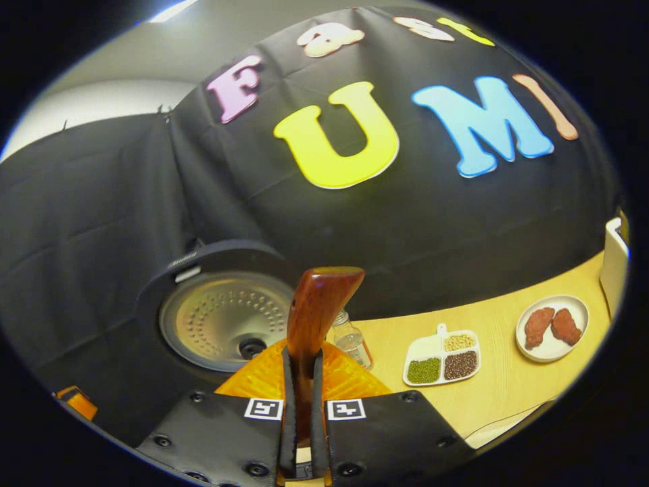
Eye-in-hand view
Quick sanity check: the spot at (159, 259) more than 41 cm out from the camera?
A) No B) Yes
B

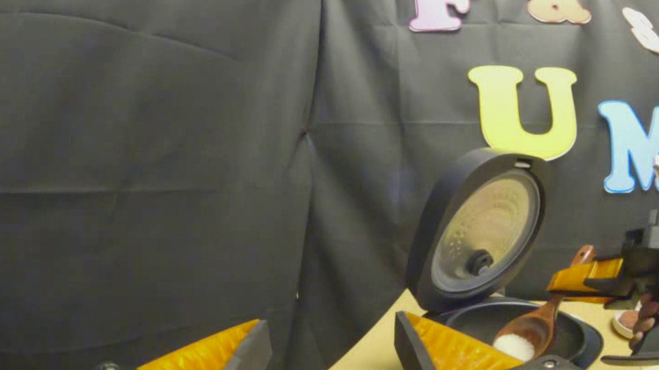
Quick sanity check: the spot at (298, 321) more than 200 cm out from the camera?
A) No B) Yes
A

